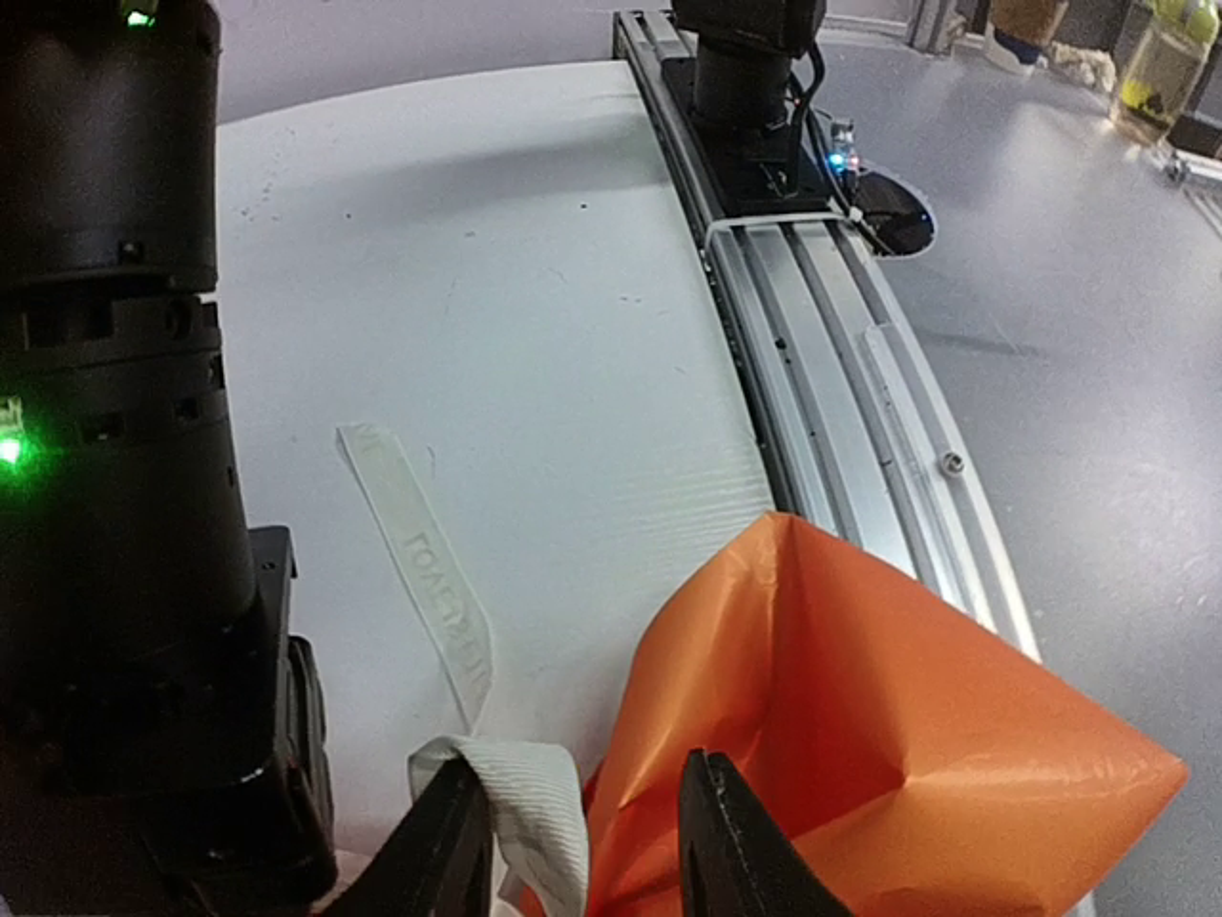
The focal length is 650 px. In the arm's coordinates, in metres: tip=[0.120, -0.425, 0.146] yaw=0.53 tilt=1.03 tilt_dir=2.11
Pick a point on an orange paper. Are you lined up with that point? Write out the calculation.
Orange paper: at (944, 782)
Spot straight below the gripper: (602, 799)
Error right in the picture ≈ 0.072 m
Error up in the picture ≈ -0.006 m, ignoring height (the point only appears above the landing spot because of the viewpoint)
Picture right, in the arm's axes = (cos(yaw), sin(yaw)) = (cos(0.53), sin(0.53)) = (0.863, 0.506)
Picture up, in the arm's axes = (-sin(yaw), cos(yaw)) = (-0.506, 0.863)
Move = error right * picture right + error up * picture up = 0.072 * (0.863, 0.506) + (-0.006) * (-0.506, 0.863) = (0.065, 0.031) m
New position = tip + move = (0.120, -0.425) + (0.065, 0.031) = (0.185, -0.394) m
Distance to move = sqrt(0.065^2 + 0.031^2) = 0.072 m
Lined up (within 0.02 m)? 0.072 >= 0.02, so no
